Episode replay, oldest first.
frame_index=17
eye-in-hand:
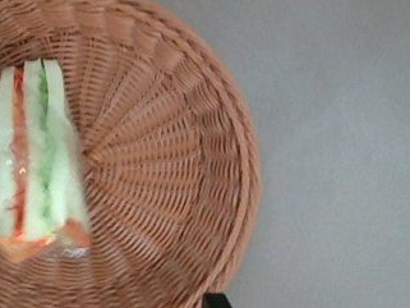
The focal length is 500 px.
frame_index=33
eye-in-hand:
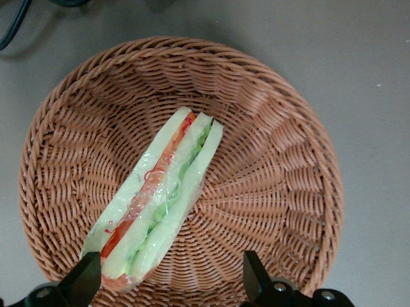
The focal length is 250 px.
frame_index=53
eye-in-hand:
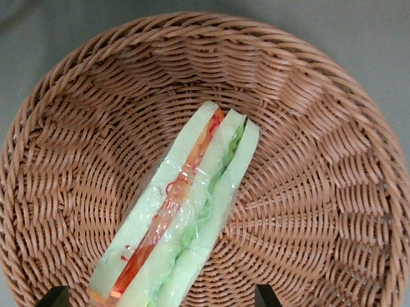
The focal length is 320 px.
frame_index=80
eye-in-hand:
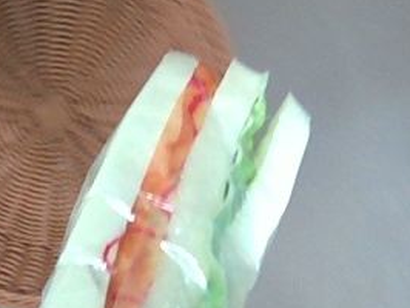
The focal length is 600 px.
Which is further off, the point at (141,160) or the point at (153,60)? the point at (153,60)
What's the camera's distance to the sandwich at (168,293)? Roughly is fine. about 129 mm
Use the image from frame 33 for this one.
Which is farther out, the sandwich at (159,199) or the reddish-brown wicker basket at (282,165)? the reddish-brown wicker basket
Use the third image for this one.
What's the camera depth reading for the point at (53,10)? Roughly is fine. about 264 mm
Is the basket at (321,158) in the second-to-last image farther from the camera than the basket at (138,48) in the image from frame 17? no
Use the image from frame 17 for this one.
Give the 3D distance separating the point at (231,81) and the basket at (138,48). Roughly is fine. about 75 mm
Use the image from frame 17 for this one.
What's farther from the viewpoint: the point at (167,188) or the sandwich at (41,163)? the point at (167,188)
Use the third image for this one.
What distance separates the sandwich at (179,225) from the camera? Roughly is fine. about 197 mm
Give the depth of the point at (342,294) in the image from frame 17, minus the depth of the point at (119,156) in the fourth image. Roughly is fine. 309 mm
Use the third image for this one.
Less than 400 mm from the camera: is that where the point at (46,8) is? yes
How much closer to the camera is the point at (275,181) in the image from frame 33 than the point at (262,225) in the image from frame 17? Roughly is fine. 187 mm
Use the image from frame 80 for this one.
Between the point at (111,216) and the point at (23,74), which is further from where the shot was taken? the point at (23,74)
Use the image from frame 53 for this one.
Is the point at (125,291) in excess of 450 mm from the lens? no
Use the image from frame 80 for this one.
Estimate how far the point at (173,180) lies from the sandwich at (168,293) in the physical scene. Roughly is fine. about 28 mm
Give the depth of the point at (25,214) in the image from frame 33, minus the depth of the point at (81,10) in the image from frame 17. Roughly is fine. -107 mm
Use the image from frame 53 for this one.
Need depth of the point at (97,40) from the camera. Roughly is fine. about 210 mm
